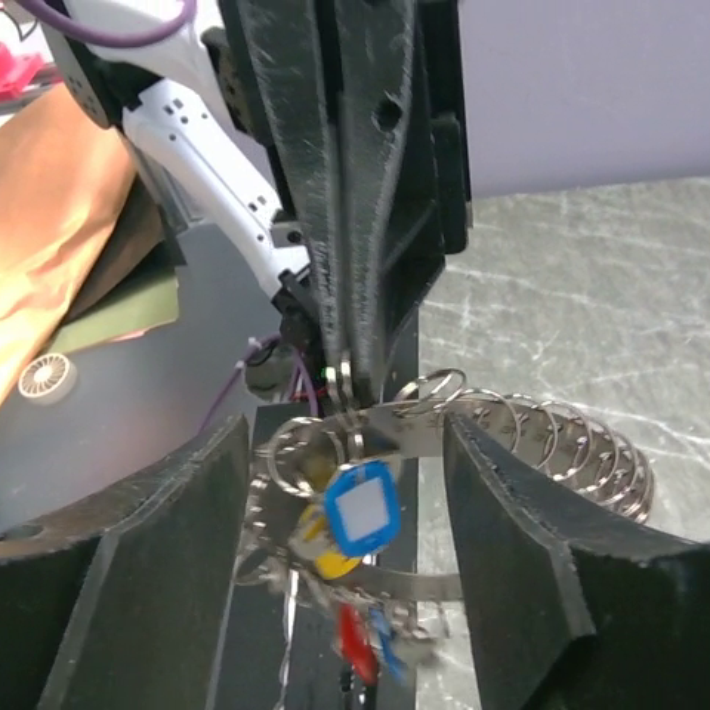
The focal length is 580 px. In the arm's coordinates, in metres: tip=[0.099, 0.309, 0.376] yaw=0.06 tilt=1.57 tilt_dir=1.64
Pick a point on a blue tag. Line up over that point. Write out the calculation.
Blue tag: pixel (361, 502)
Spot straight below the gripper: (438, 688)
Gap right in the picture ≈ 0.001 m
Gap up in the picture ≈ -0.012 m (as if seen from straight overhead; perspective puts the point's pixel above the landing spot)
Picture right, in the arm's axes = (cos(yaw), sin(yaw)) = (cos(0.06), sin(0.06)) = (0.998, 0.060)
Picture up, in the arm's axes = (-sin(yaw), cos(yaw)) = (-0.060, 0.998)
Move = gap right * picture right + gap up * picture up = 0.001 * (0.998, 0.060) + (-0.012) * (-0.060, 0.998) = (0.002, -0.012) m
Goal = tip + move = (0.099, 0.309) + (0.002, -0.012) = (0.101, 0.297) m
Length of the move = sqrt(0.002^2 + (-0.012)^2) = 0.012 m
Already lined up (within 0.02 m)? 0.012 < 0.02, so yes
